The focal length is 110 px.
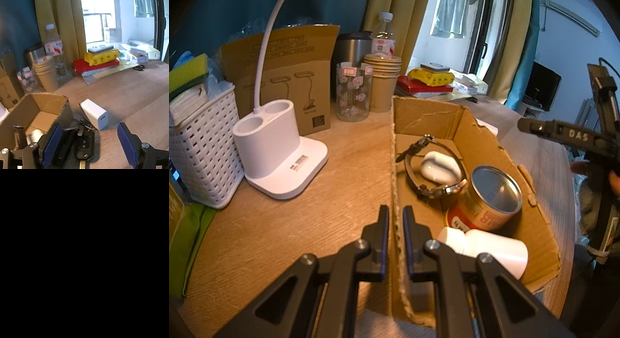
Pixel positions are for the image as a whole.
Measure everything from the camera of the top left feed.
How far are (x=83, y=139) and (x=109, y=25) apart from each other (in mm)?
2343

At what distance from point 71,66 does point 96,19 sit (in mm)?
1958

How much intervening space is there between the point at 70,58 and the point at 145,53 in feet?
1.161

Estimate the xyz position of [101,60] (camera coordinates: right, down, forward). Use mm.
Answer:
(62, -93, 398)

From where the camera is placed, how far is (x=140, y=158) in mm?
56

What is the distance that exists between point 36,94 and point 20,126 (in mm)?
97

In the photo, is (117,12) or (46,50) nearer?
(46,50)

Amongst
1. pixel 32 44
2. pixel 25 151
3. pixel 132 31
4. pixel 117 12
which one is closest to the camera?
pixel 25 151

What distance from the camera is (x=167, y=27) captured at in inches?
27.13

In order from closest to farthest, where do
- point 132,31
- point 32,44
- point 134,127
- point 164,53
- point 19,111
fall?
point 134,127
point 19,111
point 32,44
point 164,53
point 132,31

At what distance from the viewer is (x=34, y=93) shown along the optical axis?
253mm

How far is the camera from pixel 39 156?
0.197 ft

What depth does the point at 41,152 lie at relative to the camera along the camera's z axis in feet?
0.208

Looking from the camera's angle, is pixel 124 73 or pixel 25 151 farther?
pixel 124 73

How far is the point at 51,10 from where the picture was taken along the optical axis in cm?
32.2

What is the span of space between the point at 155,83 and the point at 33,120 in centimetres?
40.6

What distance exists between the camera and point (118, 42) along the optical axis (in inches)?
84.24

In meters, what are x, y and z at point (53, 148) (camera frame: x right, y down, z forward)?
(-0.029, 0.056, 0.080)

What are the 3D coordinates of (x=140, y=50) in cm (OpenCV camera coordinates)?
(25.6, -16.6, 43.3)

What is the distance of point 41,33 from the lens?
0.359 metres

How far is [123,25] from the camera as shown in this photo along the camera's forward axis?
195.2 cm

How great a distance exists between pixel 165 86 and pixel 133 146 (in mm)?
333

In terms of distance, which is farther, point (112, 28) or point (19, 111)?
point (112, 28)
